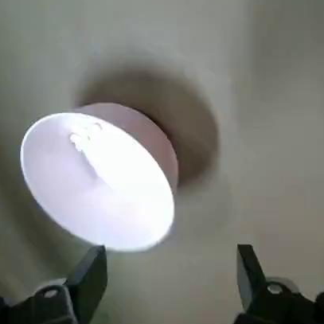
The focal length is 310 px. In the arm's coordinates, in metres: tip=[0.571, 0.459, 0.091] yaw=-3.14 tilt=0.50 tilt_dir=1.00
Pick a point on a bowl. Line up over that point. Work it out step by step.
Bowl: at (98, 185)
Spot straight below the gripper: (212, 161)
Gap right in the image ~ -0.095 m
Gap up in the image ~ -0.033 m
Image right, in the arm's axes = (cos(yaw), sin(yaw)) = (cos(-3.14), sin(-3.14)) = (-1.000, -0.002)
Image up, in the arm's axes = (-sin(yaw), cos(yaw)) = (0.002, -1.000)
Move = gap right * image right + gap up * image up = -0.095 * (-1.000, -0.002) + (-0.033) * (0.002, -1.000) = (0.095, 0.033) m
New position = tip + move = (0.571, 0.459) + (0.095, 0.033) = (0.666, 0.492) m
Distance to move = sqrt(0.095**2 + 0.033**2) = 0.101 m
Lined up already (within 0.02 m)? 0.101 >= 0.02, so no
